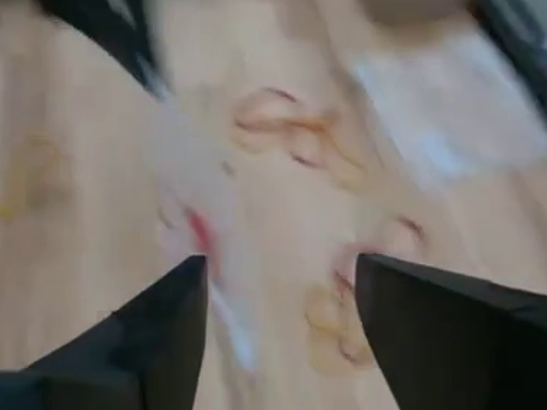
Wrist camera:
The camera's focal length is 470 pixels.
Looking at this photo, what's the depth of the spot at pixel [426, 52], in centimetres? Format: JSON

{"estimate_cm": 51.1}

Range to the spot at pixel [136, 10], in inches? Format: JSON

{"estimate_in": 8.2}

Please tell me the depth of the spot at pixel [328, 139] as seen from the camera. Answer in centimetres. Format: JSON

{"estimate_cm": 44.2}

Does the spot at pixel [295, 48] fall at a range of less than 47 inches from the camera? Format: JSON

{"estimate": true}

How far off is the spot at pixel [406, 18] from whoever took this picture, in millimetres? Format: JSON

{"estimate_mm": 526}

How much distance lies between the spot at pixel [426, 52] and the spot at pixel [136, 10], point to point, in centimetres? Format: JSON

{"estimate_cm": 38.6}

